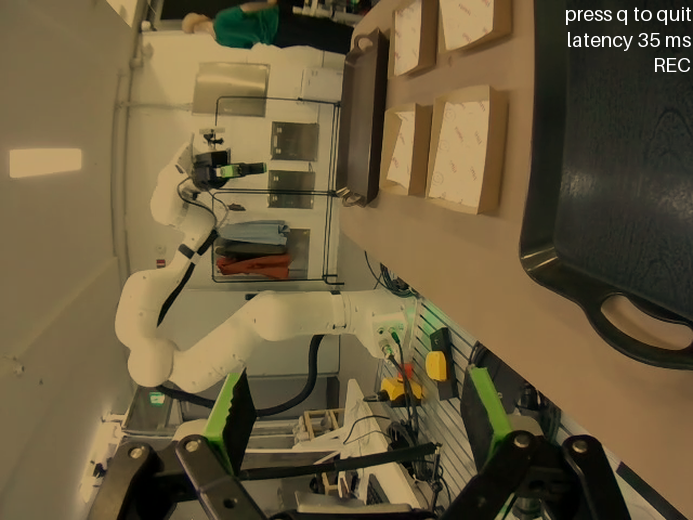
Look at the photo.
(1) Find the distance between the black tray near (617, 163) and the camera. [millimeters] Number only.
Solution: 246
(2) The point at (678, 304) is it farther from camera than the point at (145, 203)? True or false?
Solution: False
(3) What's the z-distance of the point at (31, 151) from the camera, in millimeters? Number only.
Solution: 1882
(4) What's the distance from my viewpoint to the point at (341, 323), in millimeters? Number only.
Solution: 969
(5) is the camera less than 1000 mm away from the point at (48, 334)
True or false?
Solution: False
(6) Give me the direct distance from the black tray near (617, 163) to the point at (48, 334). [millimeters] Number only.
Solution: 3083
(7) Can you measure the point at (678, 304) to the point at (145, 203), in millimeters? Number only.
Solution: 4464
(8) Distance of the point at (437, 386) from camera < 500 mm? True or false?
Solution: False
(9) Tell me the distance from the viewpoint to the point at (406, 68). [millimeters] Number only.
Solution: 591
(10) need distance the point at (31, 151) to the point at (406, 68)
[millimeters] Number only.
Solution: 2577
